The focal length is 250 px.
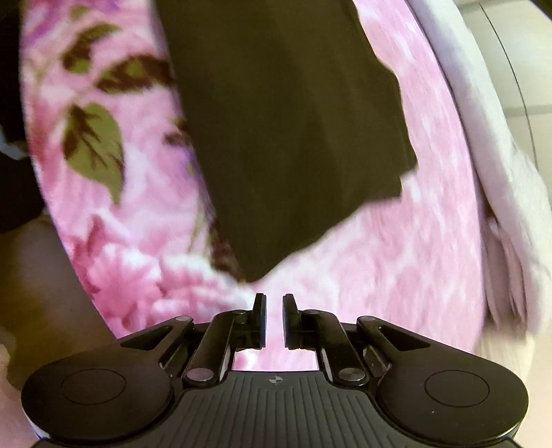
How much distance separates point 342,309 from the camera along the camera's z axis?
226mm

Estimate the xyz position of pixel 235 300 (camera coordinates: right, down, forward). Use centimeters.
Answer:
(-2.5, 4.8, 17.0)

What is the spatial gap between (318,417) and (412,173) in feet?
1.115

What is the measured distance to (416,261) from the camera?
1.030 ft

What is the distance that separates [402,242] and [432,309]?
20.4 cm

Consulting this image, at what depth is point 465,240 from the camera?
0.466m

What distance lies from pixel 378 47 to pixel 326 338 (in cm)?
39.9

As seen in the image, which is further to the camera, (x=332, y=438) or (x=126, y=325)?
(x=126, y=325)

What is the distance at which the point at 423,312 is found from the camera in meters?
0.346

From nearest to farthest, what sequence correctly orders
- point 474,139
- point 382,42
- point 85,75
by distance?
point 85,75 < point 382,42 < point 474,139

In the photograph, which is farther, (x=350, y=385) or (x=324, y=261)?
(x=324, y=261)

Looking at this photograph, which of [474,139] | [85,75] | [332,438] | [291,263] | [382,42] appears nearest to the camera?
[332,438]

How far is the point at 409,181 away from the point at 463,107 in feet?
1.398

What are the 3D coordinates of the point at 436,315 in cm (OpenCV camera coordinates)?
(32.3, 16.3, 38.5)

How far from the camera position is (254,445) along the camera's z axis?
0.109ft

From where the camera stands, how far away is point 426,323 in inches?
14.15

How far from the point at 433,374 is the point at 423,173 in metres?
0.362

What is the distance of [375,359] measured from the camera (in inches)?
2.41

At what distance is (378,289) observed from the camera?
0.852 ft

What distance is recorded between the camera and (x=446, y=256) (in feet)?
1.284

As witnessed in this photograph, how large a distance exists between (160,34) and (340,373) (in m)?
0.217

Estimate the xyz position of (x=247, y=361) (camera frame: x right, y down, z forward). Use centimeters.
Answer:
(-1.8, 9.9, 17.1)
